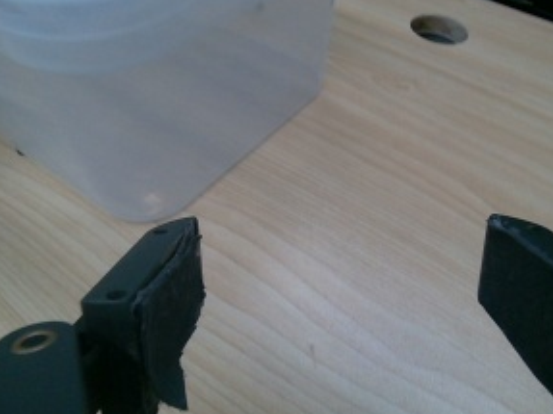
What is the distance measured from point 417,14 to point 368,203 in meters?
0.230

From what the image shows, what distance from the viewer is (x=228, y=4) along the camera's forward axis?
17.6cm

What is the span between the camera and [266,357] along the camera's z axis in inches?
6.92

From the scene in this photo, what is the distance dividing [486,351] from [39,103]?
21.1 cm

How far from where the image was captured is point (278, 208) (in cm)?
22.4

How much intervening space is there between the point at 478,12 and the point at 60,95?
0.366m

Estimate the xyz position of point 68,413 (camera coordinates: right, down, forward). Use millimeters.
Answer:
(-25, 25, 52)

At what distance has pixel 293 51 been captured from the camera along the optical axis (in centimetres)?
23.3

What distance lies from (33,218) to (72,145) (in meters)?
0.065

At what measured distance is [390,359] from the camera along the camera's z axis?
0.574ft

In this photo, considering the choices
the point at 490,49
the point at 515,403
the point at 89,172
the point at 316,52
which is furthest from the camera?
the point at 490,49

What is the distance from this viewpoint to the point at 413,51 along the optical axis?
0.325 meters

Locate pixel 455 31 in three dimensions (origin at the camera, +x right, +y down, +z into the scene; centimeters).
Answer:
(15.8, -15.5, 35.9)

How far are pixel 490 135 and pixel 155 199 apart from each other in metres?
0.210

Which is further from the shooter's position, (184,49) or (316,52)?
(316,52)

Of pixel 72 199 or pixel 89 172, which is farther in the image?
pixel 72 199

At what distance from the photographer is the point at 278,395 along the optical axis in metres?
0.166

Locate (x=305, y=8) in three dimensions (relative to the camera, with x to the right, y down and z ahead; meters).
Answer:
(0.016, -0.105, 0.222)

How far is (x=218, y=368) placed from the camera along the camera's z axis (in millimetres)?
173

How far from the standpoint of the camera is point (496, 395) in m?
0.165

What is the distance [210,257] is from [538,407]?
15.6cm

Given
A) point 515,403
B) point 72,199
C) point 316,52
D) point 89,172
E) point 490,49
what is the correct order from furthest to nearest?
point 490,49 > point 316,52 > point 72,199 > point 89,172 > point 515,403

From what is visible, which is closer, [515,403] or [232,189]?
[515,403]
